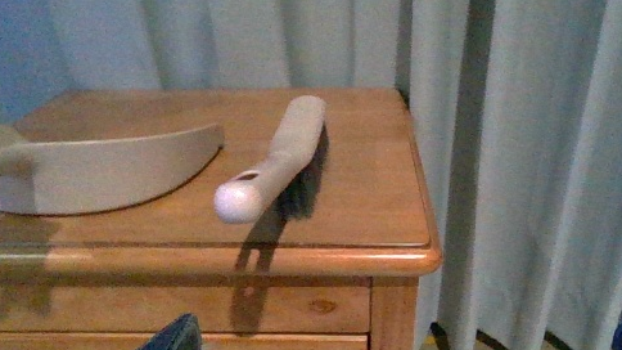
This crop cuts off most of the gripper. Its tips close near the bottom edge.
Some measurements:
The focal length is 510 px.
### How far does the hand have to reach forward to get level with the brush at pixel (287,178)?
23.0 cm

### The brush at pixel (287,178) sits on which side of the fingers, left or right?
left

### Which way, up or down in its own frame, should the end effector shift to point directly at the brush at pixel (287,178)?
down

